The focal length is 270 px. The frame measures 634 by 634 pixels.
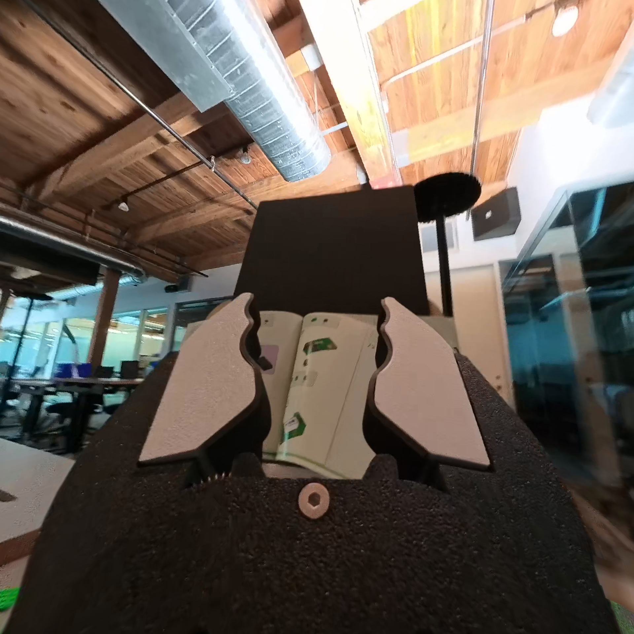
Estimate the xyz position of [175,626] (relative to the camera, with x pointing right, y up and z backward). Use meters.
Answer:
(-0.019, -0.043, -0.036)

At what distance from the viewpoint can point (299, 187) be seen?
126.55 inches

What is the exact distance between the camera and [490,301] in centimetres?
330.2

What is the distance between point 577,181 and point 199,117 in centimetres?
307.6

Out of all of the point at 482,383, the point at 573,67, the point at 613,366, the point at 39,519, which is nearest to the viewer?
the point at 482,383

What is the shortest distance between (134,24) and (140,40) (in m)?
0.063

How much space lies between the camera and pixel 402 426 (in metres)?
0.067

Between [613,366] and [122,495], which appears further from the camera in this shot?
[613,366]

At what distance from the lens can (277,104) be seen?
1688 mm

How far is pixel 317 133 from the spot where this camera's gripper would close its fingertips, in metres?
2.307

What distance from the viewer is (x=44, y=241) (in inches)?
145.06

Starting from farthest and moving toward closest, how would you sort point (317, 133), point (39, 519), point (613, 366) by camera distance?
point (613, 366) > point (317, 133) > point (39, 519)

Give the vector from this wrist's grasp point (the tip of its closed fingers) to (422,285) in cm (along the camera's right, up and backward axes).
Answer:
(14.3, 3.3, -21.6)

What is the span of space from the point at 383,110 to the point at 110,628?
9.305 ft

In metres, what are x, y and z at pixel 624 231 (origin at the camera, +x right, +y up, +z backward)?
(3.919, 1.089, -3.393)

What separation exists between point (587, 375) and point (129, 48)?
520.2 cm

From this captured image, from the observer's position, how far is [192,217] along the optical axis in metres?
4.020

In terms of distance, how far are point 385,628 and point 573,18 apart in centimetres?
306.5

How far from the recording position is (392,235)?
16.21 inches

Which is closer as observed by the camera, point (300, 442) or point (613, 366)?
point (300, 442)

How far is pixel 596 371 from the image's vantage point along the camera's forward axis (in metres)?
2.755

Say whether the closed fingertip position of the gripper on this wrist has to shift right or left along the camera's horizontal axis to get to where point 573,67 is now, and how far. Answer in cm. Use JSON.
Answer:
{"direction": "right", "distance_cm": 210.4}

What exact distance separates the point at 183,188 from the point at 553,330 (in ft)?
16.671

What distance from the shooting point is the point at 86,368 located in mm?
3181

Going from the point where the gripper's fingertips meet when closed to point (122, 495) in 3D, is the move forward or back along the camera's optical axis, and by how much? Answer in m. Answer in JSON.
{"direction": "back", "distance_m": 0.090}

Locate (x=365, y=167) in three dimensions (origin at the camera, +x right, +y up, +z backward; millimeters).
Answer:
(461, 1417, -2517)

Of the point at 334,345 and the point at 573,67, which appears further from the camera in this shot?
the point at 573,67
